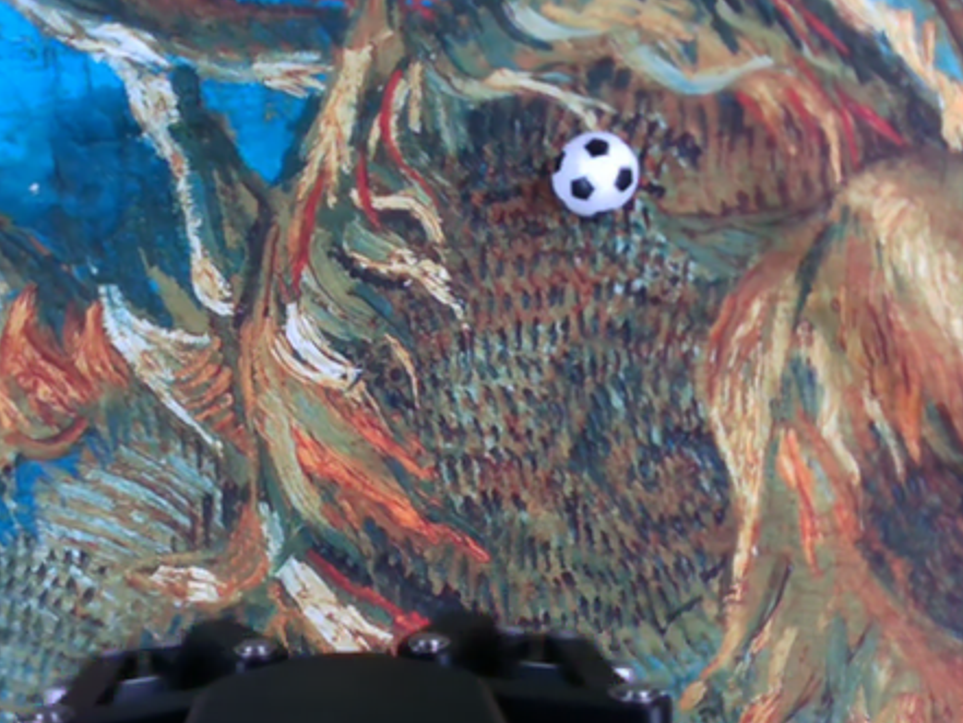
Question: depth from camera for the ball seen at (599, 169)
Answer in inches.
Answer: Somewhere near 16.4 in.

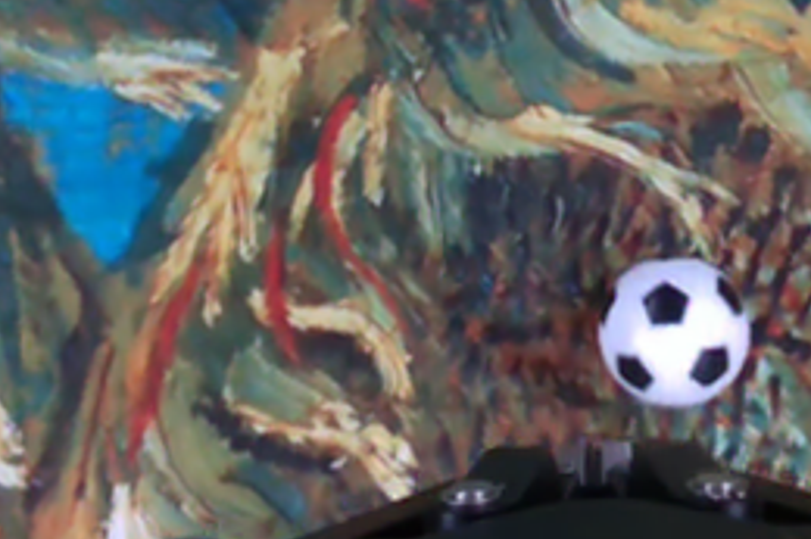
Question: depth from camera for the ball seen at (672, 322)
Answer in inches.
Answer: Somewhere near 12.7 in.

